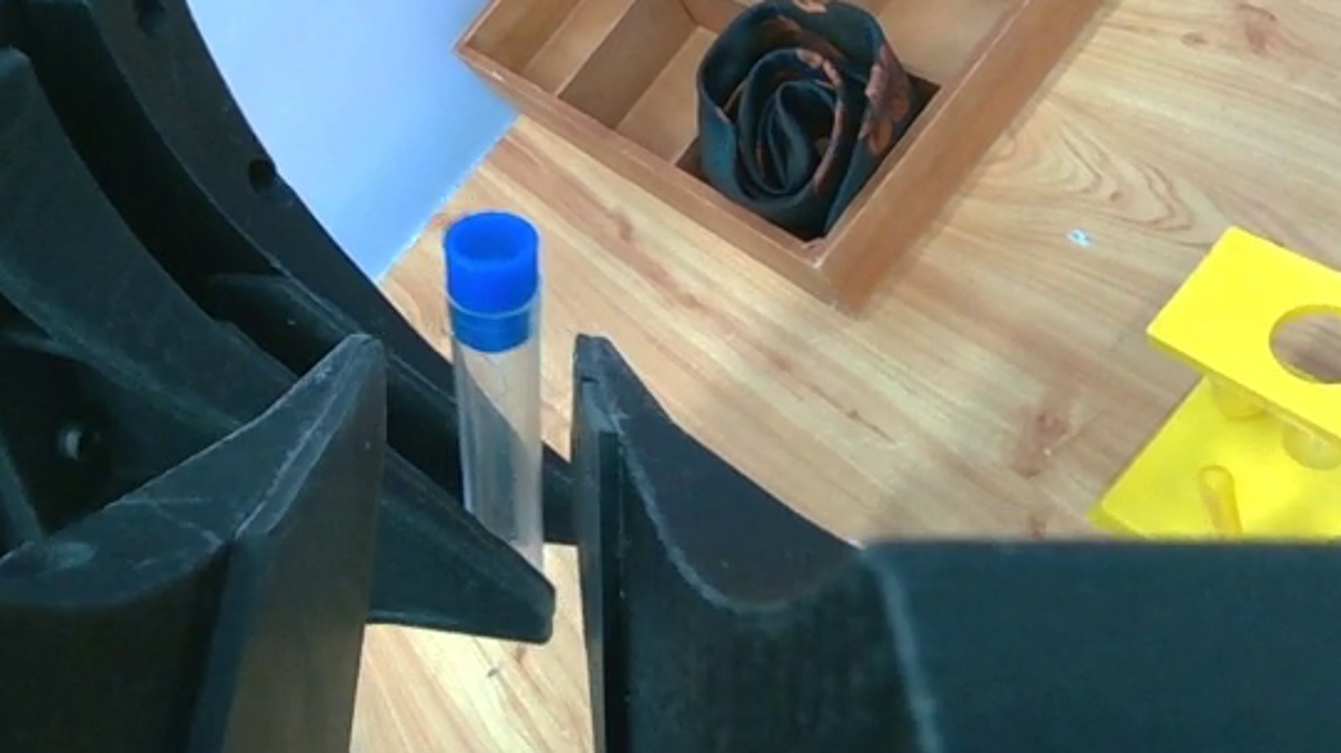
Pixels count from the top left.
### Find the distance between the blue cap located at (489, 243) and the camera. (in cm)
14.4 centimeters.

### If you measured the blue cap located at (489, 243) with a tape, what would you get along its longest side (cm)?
1.9 centimeters.

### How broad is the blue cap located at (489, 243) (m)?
0.012 meters.

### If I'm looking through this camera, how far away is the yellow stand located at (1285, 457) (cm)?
32.3 centimeters.

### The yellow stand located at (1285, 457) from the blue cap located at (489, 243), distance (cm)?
30.6 centimeters.

